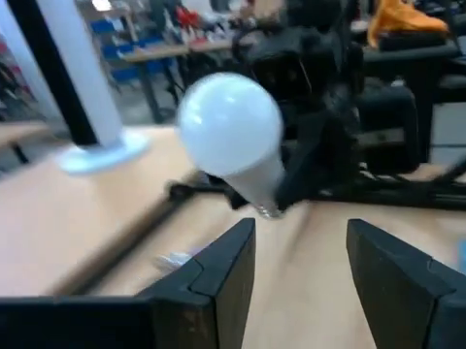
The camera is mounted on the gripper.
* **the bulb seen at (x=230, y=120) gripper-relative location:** Left: 3.2 centimetres, up: 2.8 centimetres and forward: 6.2 centimetres
